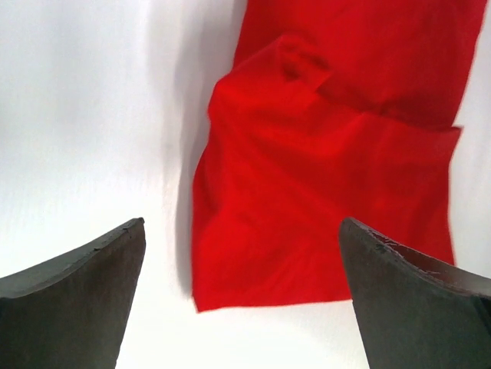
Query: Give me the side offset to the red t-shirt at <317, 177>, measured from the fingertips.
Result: right by 5.8cm
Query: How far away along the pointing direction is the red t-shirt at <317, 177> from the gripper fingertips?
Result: around 8.8cm
